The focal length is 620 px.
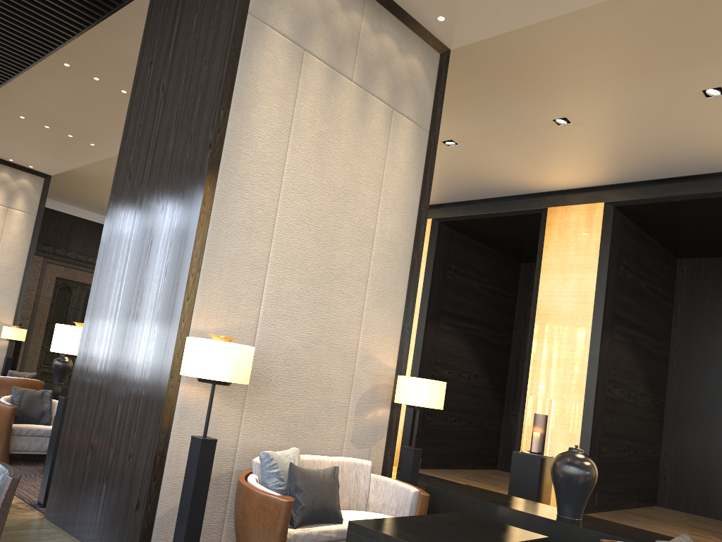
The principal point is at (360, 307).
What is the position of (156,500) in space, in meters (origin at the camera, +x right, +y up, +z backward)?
(-1.15, -1.08, -3.52)

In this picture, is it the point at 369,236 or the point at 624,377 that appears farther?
the point at 624,377

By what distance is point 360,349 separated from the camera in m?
4.72

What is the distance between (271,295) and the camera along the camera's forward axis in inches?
161

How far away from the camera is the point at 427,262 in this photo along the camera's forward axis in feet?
34.5

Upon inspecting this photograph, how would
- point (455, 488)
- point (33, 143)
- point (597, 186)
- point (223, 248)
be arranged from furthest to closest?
1. point (33, 143)
2. point (597, 186)
3. point (455, 488)
4. point (223, 248)

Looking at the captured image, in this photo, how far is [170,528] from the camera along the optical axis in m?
3.58

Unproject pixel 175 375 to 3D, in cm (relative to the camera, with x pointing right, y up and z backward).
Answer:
(-106, -39, -358)

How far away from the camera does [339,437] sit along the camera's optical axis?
458 cm

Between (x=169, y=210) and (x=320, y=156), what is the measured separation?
1123 mm

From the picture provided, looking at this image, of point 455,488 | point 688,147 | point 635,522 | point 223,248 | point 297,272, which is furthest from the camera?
point 635,522

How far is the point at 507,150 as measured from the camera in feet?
25.9

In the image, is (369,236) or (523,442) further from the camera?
(523,442)

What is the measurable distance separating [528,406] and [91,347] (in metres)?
5.72

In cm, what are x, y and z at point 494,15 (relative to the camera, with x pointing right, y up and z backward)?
(104, 228, -487)

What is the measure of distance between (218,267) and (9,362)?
885 cm

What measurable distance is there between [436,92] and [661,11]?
5.94 feet

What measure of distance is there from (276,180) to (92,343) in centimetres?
168

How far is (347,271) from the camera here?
4600 millimetres

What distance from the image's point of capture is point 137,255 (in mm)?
4070

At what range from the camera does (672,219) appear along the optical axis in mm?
8706

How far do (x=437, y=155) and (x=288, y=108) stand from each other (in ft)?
15.0

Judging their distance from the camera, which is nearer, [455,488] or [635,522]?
[455,488]
